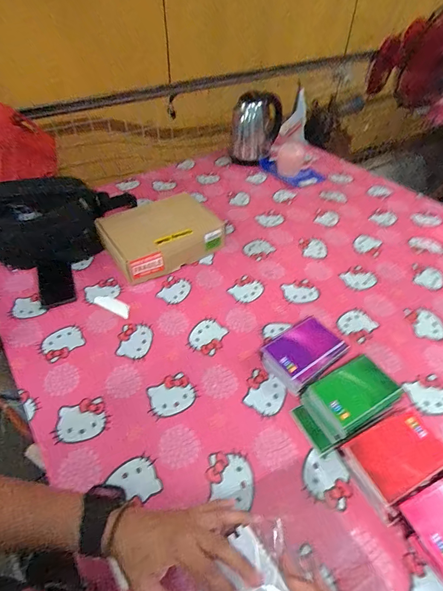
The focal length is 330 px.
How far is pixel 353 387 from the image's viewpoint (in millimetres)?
548

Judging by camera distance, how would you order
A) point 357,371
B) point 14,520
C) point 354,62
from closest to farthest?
1. point 14,520
2. point 357,371
3. point 354,62

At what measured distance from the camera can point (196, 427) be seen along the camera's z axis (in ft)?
1.811

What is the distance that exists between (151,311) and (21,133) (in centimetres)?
66.9

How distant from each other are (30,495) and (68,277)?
1.843ft

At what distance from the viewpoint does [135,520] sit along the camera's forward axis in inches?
13.83

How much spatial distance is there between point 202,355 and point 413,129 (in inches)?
81.24

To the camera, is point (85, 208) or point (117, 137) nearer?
point (85, 208)

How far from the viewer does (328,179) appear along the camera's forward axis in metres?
1.161

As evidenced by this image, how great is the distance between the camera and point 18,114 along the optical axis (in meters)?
0.894

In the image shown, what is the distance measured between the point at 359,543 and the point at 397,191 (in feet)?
3.344

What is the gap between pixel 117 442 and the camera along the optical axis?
1.758ft

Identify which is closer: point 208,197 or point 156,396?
point 156,396

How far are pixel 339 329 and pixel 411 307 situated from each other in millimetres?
178

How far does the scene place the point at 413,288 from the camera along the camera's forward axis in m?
0.781

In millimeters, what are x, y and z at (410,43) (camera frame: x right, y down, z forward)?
(761, -1013, 1341)

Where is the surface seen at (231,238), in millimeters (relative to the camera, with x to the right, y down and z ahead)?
(26, -153, 901)

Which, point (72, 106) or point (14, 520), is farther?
point (72, 106)

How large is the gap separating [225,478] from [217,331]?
27.6 centimetres

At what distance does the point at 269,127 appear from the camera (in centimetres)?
122.3

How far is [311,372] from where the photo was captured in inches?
22.79

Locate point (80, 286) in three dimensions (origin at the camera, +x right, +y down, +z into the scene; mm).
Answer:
(-330, -21, 780)

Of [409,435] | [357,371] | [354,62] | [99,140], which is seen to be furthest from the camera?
[354,62]
